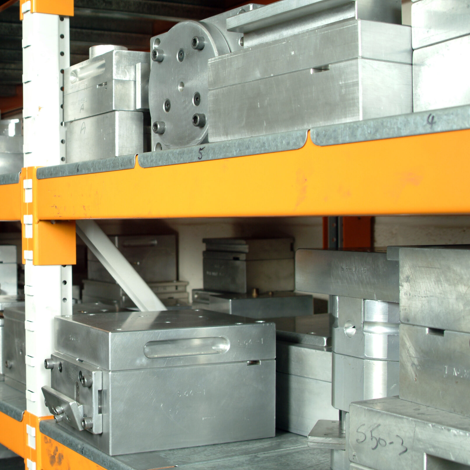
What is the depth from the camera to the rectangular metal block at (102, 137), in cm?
113.3
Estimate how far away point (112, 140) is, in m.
1.114
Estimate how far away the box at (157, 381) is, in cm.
116.8
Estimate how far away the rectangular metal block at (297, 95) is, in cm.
78.0
